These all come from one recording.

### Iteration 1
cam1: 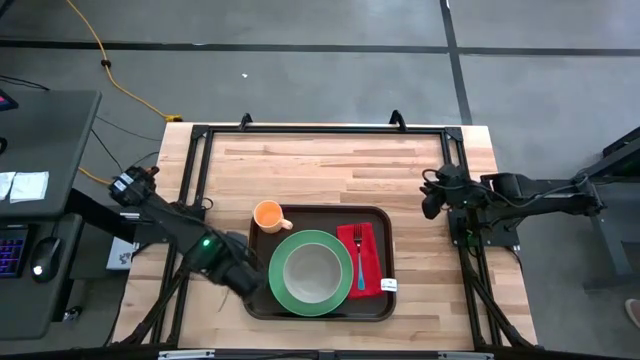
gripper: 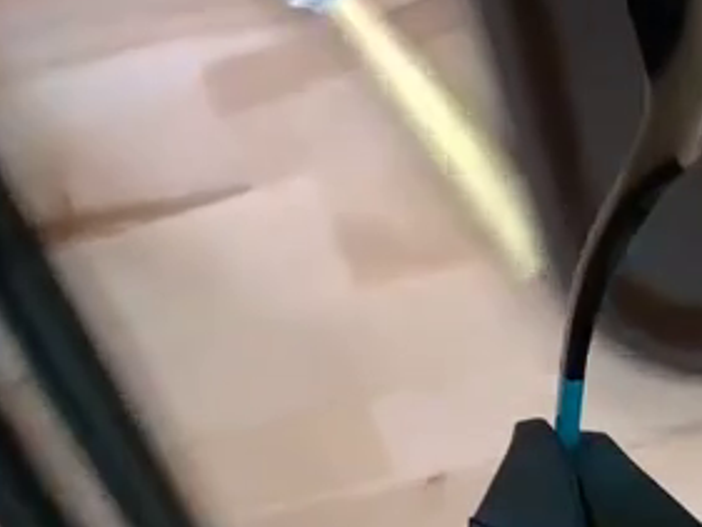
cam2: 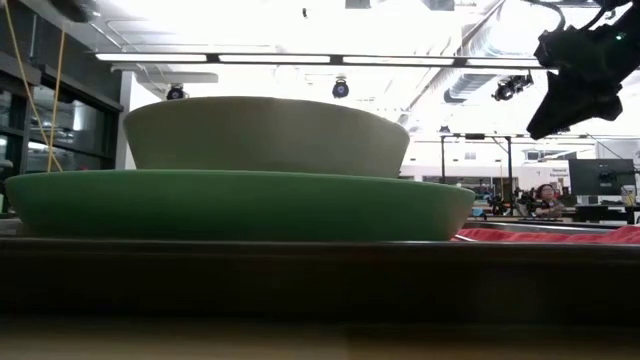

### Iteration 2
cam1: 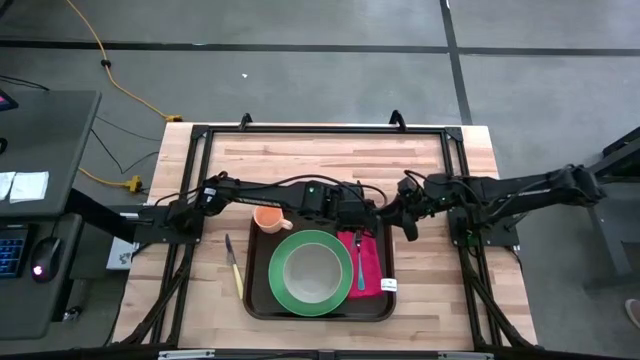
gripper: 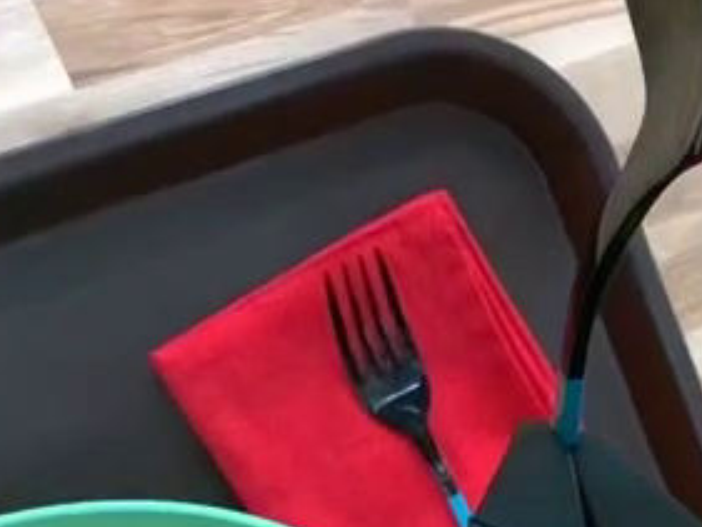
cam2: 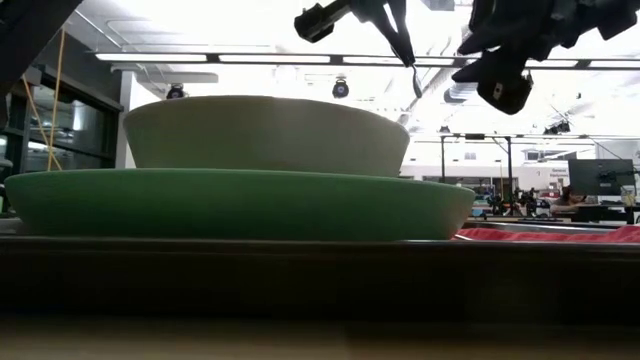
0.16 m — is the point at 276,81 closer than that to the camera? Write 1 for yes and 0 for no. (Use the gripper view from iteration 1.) 0
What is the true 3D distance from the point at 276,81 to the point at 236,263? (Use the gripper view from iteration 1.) Just about 0.069 m.
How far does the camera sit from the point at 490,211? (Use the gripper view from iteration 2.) Close to 0.303 m.
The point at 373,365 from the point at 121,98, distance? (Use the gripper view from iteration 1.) They're about 0.127 m apart.
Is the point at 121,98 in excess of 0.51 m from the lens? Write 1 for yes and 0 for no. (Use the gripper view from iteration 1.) 0
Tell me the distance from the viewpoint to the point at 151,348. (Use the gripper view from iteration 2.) That's 0.277 m.
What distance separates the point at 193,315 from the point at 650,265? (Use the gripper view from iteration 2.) My estimate is 0.165 m.
